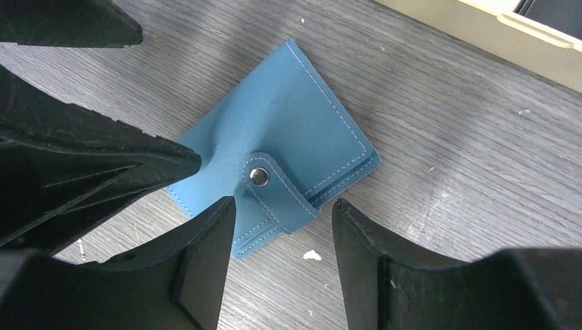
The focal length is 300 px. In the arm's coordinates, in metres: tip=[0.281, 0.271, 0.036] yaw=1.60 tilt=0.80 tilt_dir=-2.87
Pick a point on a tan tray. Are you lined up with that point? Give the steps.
Tan tray: at (480, 20)
Going straight down, the gripper lands at: (281, 204)
Gap right in the image ≈ 0.080 m
Gap up in the image ≈ 0.077 m
Image right, in the arm's axes = (cos(yaw), sin(yaw)) = (cos(1.60), sin(1.60)) = (-0.029, 1.000)
Image up, in the arm's axes = (-sin(yaw), cos(yaw)) = (-1.000, -0.029)
Move = gap right × image right + gap up × image up = 0.080 × (-0.029, 1.000) + 0.077 × (-1.000, -0.029) = (-0.079, 0.078) m
Goal = tip + move = (0.281, 0.271) + (-0.079, 0.078) = (0.202, 0.349) m
Distance to move = √((-0.079)² + 0.078²) = 0.111 m
Lined up (within 0.02 m)? 0.111 ≥ 0.02, so no
